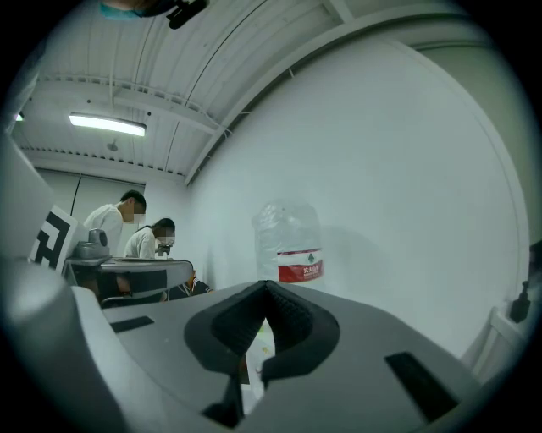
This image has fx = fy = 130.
range delta pixel (201, 218) minus the bottle at (290, 241) ... 145.5cm
Euclidean pixel (219, 197)–pixel (259, 136) ... 82.1cm
pixel (163, 190) to the bottle at (290, 241) dist ... 327.2cm
pixel (333, 280) observed depth ... 51.9cm
pixel (333, 280) → pixel (318, 162) length ... 60.9cm
farthest of pixel (266, 119) and pixel (163, 190) ... pixel (163, 190)
